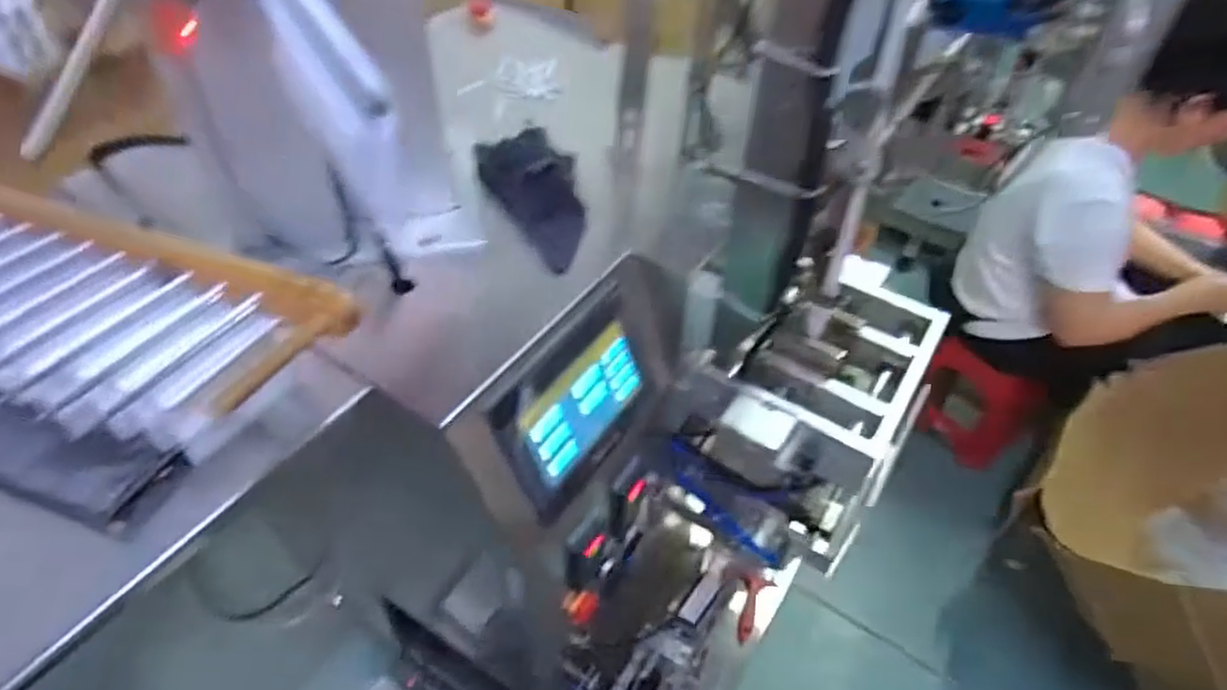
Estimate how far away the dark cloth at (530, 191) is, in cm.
73.8
